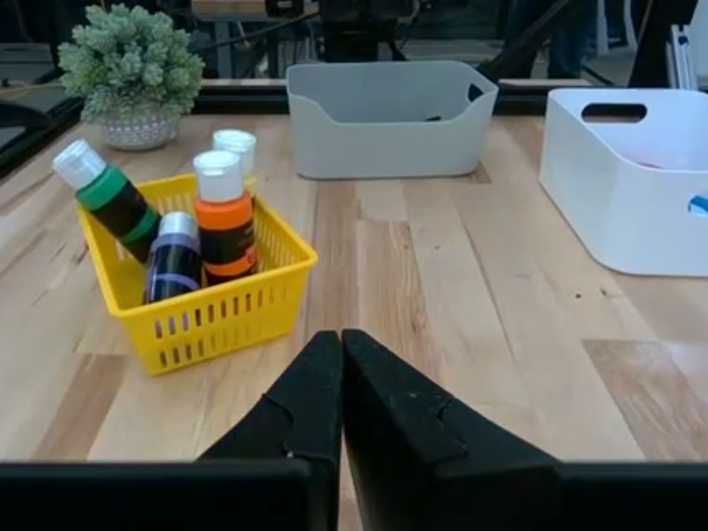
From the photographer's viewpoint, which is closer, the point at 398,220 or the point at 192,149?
the point at 398,220

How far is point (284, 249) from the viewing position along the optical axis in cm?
32.2

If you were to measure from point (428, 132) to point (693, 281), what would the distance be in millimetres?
240

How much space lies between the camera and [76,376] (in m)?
0.286

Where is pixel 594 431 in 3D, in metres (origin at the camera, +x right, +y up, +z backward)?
(0.118, -0.082, -0.276)

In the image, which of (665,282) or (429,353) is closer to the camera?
(429,353)

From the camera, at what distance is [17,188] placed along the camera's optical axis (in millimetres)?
490

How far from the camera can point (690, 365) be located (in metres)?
0.320

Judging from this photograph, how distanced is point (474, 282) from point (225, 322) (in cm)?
18.2

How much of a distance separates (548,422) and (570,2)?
55.0cm

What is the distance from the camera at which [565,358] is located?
12.61 inches

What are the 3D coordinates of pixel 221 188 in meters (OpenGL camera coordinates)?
(-0.074, 0.043, -0.291)

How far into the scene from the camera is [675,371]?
1.035ft

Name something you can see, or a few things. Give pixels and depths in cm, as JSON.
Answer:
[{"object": "yellow basket", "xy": [198, 314], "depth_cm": 27.1}, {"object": "white bin", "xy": [665, 226], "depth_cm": 37.1}, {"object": "gray bin", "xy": [390, 127], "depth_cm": 49.4}]

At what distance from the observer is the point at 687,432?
0.278m

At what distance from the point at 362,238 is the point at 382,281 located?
2.40 inches

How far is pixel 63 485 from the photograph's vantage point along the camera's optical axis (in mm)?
33
